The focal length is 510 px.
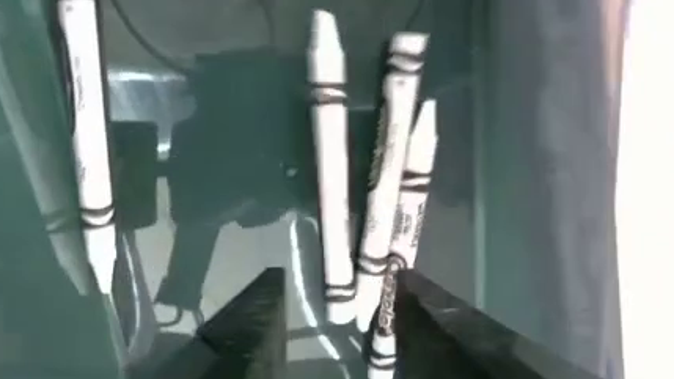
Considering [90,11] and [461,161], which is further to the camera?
[461,161]

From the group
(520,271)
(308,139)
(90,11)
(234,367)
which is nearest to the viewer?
(234,367)

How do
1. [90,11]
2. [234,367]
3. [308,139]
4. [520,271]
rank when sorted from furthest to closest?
[520,271], [308,139], [90,11], [234,367]

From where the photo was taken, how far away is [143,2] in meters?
0.14

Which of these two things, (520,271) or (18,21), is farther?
(520,271)

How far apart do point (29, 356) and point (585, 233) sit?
190 millimetres

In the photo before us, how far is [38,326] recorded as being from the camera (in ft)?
0.51

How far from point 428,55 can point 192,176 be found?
0.260 feet

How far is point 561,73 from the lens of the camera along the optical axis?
0.542 ft

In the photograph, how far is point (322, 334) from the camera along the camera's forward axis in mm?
170

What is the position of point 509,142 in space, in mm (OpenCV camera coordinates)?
(55, -15, 167)

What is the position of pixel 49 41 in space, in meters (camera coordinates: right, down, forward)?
(-0.081, -0.041, 0.138)

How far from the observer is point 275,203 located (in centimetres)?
15.8

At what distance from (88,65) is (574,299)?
176mm

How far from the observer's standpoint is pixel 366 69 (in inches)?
6.06

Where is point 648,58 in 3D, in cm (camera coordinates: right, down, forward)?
(9.9, -4.2, 17.1)

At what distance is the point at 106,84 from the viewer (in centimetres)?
14.0

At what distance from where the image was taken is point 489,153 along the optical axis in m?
0.17

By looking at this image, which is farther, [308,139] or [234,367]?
[308,139]

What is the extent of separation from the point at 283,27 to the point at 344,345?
10.4 cm

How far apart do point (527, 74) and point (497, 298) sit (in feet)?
0.25

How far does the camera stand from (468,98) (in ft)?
0.53

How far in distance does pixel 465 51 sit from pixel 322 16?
0.04m
